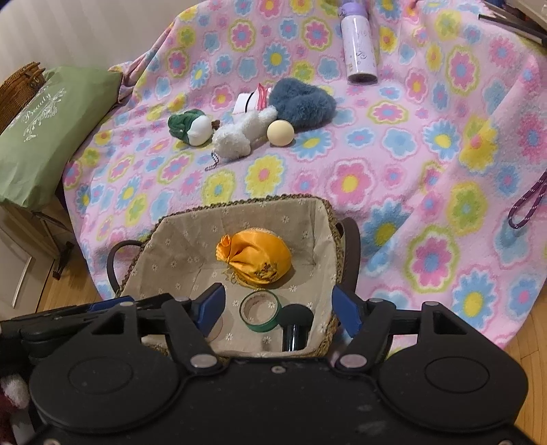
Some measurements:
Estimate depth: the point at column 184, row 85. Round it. 53 centimetres
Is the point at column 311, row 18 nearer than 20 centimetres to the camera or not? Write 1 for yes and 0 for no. 0
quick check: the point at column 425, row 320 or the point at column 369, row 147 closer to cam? the point at column 425, row 320
